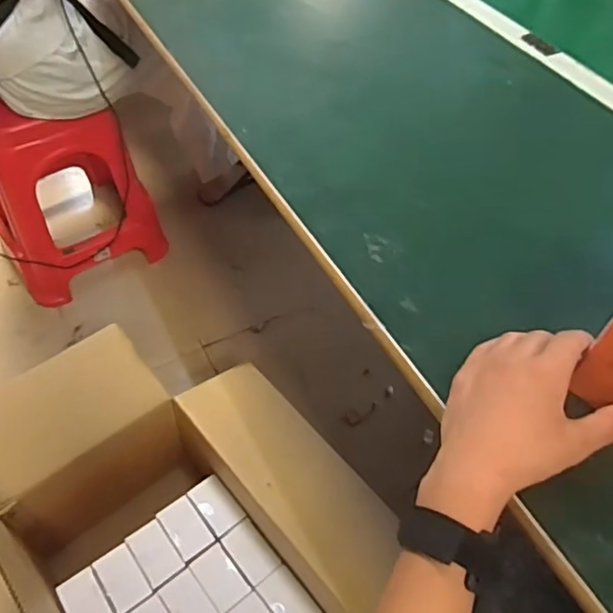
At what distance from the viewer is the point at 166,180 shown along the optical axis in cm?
162.9

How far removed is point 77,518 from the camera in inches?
39.58

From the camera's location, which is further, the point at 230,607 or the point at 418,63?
the point at 230,607

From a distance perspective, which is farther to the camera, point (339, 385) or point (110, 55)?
point (339, 385)

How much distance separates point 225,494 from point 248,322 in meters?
0.467

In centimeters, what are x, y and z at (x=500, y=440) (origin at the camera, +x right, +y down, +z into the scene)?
(11.8, 8.4, 37.5)

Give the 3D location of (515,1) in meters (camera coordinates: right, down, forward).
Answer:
(0.410, -0.609, 1.227)

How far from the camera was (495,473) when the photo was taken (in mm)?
365

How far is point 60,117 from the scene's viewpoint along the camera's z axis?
1.083m

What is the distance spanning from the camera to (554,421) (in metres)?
0.381

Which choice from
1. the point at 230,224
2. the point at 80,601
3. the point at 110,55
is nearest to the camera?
the point at 80,601

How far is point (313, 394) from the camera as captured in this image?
1246mm

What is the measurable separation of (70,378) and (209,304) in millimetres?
505

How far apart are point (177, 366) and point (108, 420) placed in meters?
0.342

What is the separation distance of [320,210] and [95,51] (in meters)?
0.719

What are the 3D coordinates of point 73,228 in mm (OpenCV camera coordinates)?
(-581, -192, 1412)

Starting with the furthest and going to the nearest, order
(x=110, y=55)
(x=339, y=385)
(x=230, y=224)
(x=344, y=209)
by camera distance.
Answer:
(x=230, y=224) > (x=339, y=385) > (x=110, y=55) > (x=344, y=209)

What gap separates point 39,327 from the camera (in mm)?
1296

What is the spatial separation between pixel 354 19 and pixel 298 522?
2.308 feet

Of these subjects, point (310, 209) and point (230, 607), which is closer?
point (310, 209)

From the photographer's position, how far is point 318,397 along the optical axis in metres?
1.242

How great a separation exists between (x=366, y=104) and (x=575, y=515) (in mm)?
463

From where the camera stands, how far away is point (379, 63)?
0.717 m
